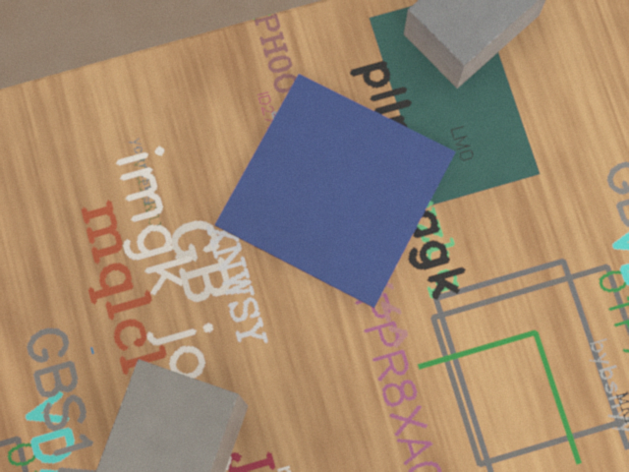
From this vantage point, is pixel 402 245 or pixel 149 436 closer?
pixel 149 436

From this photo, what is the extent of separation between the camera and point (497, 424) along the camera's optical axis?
50.9 cm

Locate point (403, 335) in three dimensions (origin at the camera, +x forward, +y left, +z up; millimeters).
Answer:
(517, -38, -43)

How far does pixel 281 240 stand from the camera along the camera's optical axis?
52.4 centimetres

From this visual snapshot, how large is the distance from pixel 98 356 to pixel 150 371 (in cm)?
6.9

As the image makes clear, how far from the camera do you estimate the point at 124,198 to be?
20.90 inches

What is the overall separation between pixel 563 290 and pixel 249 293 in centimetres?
13.5

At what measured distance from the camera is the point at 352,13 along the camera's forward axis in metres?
0.548

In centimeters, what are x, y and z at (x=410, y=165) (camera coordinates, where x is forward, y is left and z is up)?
(53.0, -4.2, 3.1)

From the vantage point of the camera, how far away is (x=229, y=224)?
526 millimetres

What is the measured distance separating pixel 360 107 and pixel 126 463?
18.9 centimetres

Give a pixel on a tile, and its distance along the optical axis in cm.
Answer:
(335, 190), 52.8 cm

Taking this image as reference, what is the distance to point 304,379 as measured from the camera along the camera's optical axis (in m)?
0.513

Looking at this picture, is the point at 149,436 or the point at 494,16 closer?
the point at 149,436

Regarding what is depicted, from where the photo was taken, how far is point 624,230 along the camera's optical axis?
1.725 feet

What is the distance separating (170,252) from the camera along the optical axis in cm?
52.6

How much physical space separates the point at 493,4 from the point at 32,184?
0.215m
